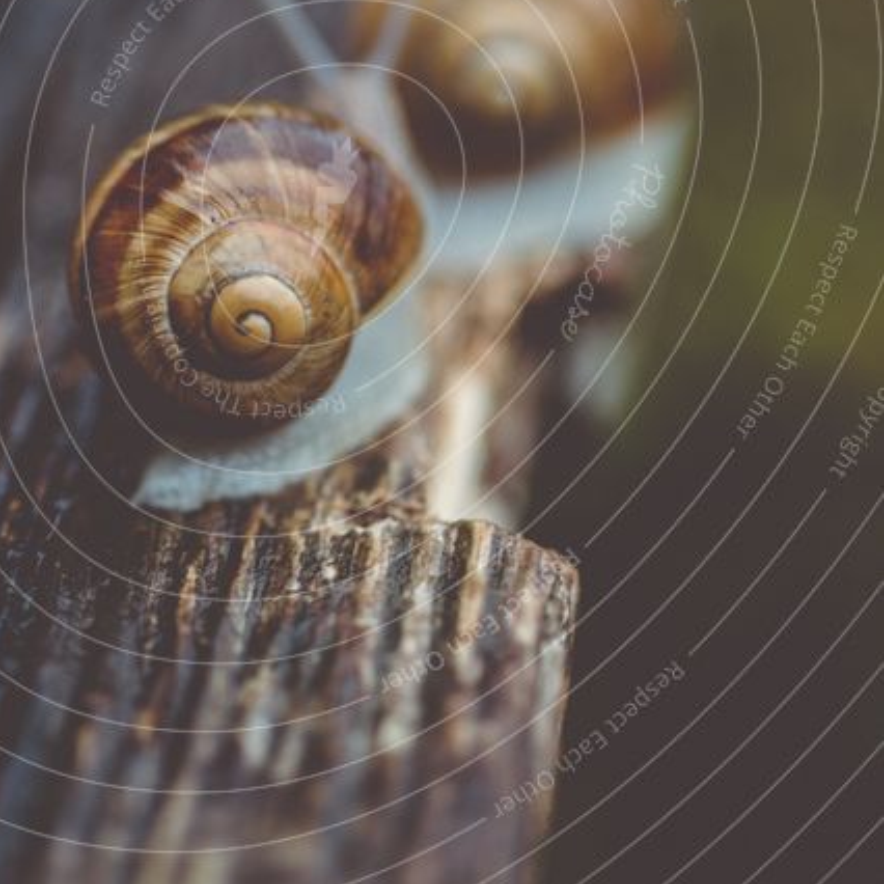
How far does the camera sit from the brown spiral shell at pixel [237, 260]?

7 inches from the camera.

Give me the range from the camera to the blurred snail at pixel [536, 52].

The camera is 9 inches from the blurred snail at pixel [536, 52].

Looking at this photo, what's the depth of the spot at [403, 111]?

It's roughly 9 inches from the lens.

